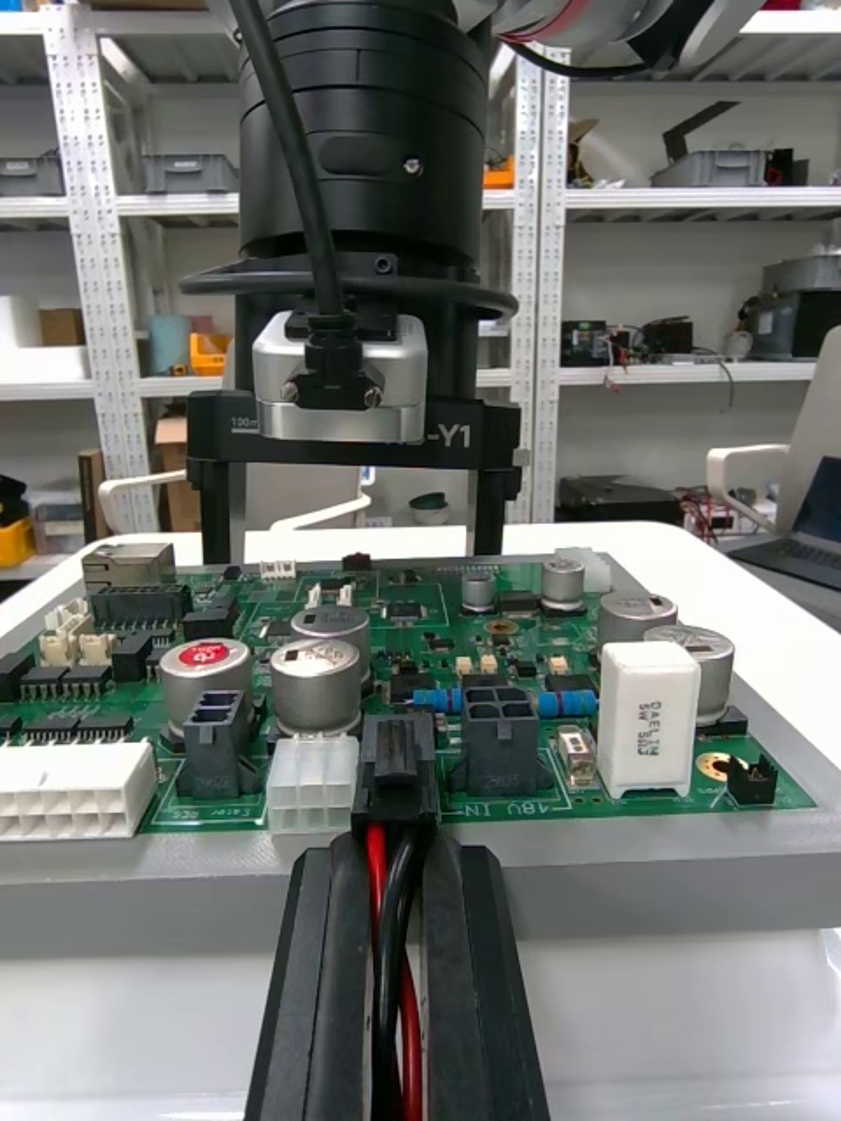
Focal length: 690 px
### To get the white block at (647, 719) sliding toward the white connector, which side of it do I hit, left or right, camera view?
right

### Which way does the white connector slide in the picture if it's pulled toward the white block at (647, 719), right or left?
right

